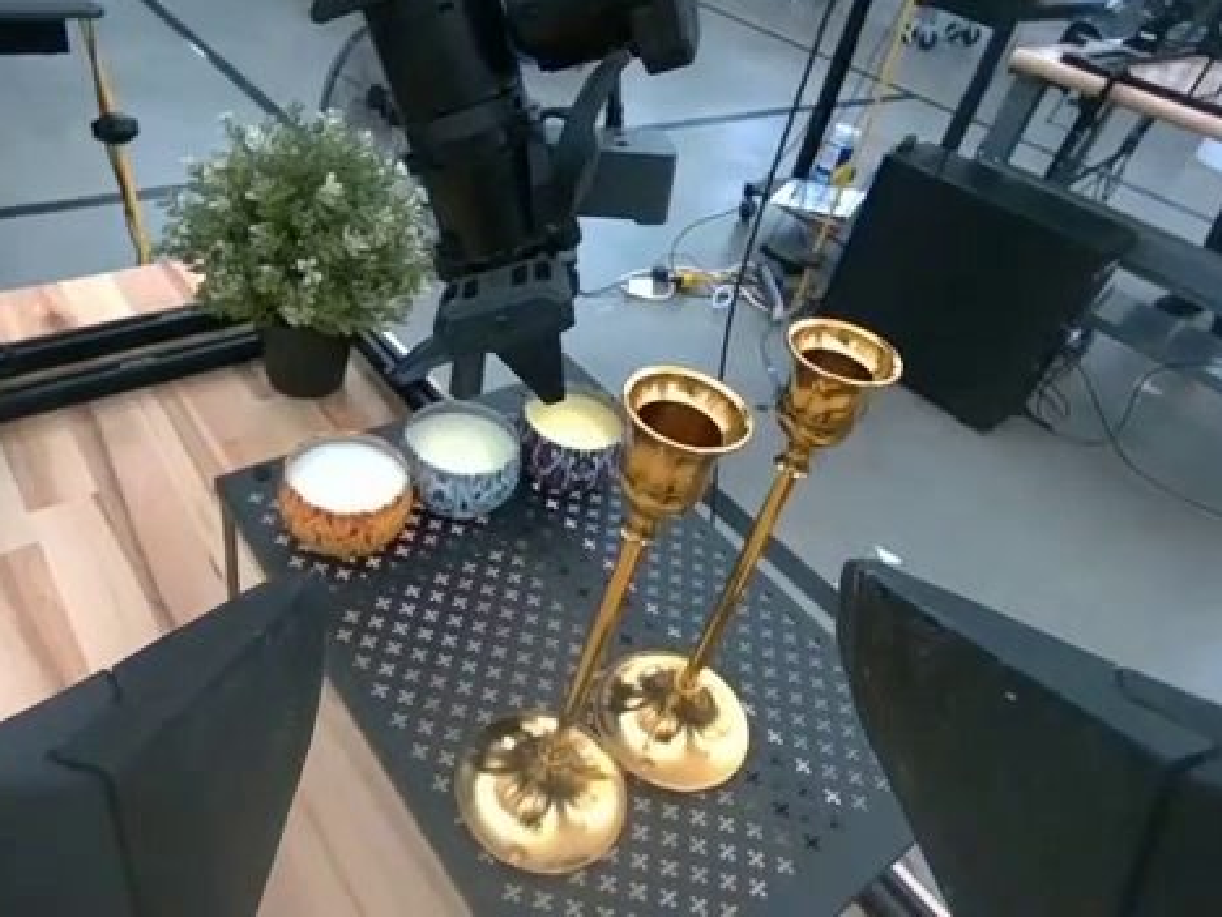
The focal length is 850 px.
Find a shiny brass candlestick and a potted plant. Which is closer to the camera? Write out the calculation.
Shiny brass candlestick: at (536, 774), depth ≈ 32.0 cm
Potted plant: at (298, 215), depth ≈ 57.4 cm
Comparison: 32.0 < 57.4
Closer: shiny brass candlestick
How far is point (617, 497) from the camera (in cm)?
46.9
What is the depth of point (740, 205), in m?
3.230
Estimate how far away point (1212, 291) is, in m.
1.954
